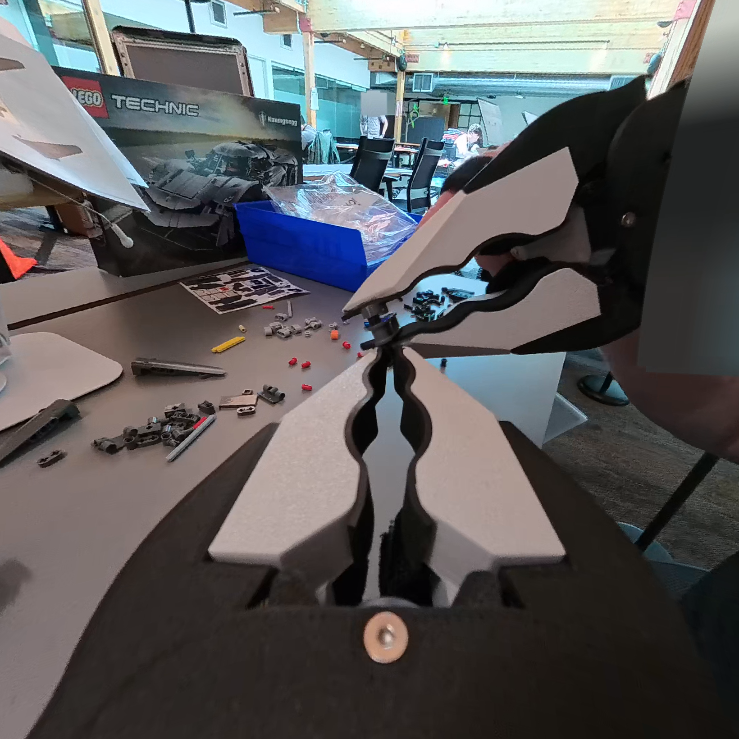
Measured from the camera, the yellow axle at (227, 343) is 0.436m away.
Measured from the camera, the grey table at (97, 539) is 0.226m away.
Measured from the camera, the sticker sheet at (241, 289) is 0.600m away.
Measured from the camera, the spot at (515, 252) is 0.172m away.
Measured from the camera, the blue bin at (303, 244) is 0.627m away.
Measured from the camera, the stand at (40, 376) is 0.367m away.
